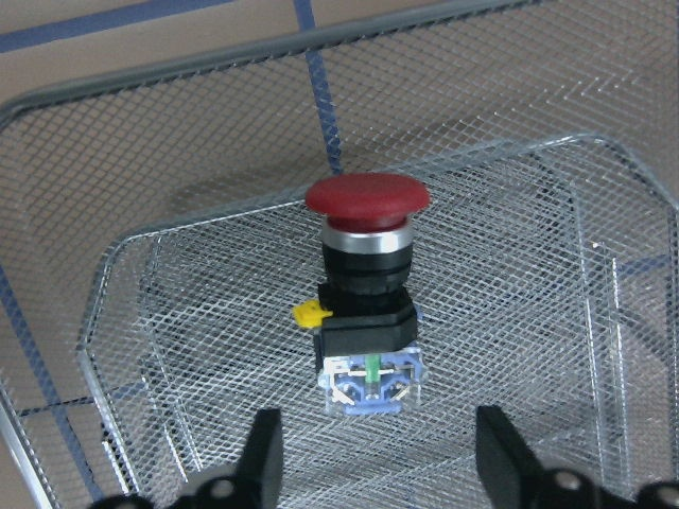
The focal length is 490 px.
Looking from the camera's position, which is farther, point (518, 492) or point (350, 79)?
point (350, 79)

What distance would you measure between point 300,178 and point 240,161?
0.133ft

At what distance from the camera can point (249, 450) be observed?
126 mm

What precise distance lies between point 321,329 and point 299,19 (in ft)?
0.631

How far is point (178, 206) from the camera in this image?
1.059 feet

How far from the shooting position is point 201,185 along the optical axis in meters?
0.322

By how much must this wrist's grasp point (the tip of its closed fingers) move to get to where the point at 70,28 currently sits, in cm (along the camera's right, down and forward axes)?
(-17.4, -19.3, 13.4)

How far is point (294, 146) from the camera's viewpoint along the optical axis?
0.322 meters

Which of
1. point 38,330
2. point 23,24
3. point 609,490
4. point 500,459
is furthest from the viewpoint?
point 38,330

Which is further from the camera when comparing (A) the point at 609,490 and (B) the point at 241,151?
(B) the point at 241,151

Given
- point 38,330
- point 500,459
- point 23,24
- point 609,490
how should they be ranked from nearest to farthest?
point 609,490
point 500,459
point 23,24
point 38,330

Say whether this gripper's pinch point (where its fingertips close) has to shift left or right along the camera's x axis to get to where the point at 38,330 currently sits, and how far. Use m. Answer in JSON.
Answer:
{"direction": "left", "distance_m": 0.223}

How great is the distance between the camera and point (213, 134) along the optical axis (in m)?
0.316

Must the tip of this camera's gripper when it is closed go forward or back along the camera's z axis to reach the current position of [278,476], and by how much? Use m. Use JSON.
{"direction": "back", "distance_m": 0.024}

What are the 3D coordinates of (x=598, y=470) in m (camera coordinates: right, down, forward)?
(0.175, 0.147, 0.335)

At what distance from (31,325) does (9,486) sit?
13.9cm

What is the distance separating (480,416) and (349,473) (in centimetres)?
18.7

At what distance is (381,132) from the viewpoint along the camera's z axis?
0.323 meters

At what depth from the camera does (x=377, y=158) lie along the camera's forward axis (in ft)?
1.073

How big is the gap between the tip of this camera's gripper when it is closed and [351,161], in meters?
0.205

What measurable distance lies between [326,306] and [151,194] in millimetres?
155

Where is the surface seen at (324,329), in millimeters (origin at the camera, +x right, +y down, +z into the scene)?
(-8, 36, 235)

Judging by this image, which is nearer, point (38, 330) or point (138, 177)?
point (138, 177)

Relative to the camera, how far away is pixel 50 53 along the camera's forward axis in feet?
0.973

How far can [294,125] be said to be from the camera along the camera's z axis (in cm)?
31.9

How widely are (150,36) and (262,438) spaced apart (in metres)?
0.264

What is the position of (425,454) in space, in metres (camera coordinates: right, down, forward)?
(0.053, 0.125, 0.309)
